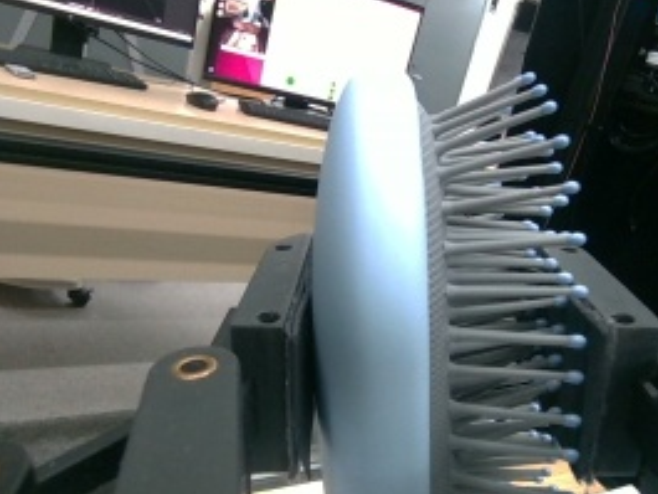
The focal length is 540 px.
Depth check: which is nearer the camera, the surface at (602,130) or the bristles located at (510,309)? That's the bristles located at (510,309).
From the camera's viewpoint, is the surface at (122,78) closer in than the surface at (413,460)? no
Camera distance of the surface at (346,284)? The surface at (346,284) sits about 7.8cm away.
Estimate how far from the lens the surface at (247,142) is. It's 124.0cm away.
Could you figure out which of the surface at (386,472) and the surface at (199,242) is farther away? It would be the surface at (199,242).
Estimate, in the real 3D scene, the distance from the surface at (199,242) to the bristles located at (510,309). 132.0cm or so.
